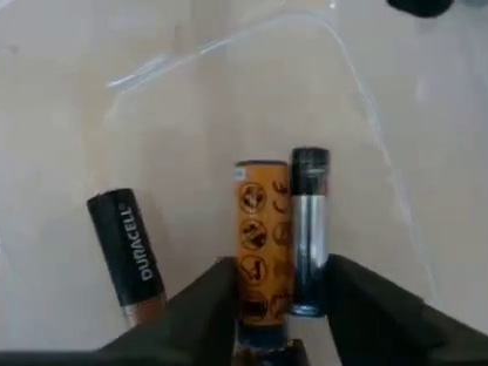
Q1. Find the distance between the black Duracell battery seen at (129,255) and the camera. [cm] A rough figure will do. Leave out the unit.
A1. 11

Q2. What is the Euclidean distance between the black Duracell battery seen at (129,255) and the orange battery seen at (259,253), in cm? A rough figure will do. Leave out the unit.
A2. 4

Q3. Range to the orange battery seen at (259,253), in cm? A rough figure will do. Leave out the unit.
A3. 10

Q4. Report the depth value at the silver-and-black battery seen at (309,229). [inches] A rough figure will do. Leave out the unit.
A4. 4

